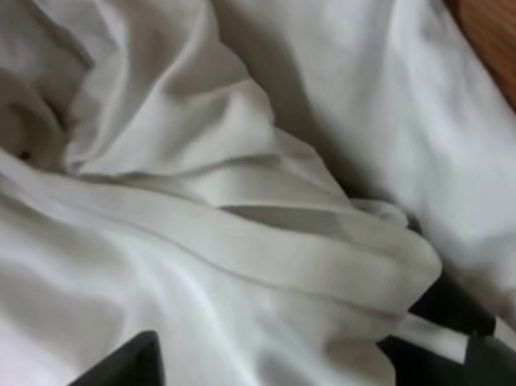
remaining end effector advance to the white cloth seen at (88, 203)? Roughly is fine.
Close to 7 cm.
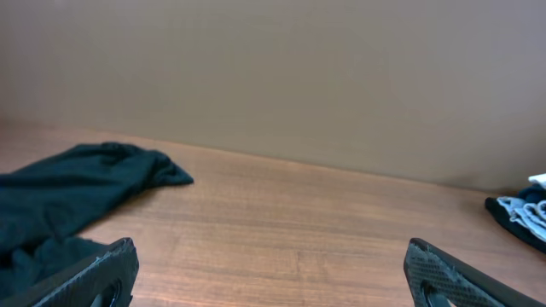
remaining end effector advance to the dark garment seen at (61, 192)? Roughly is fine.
Close to 24 cm.
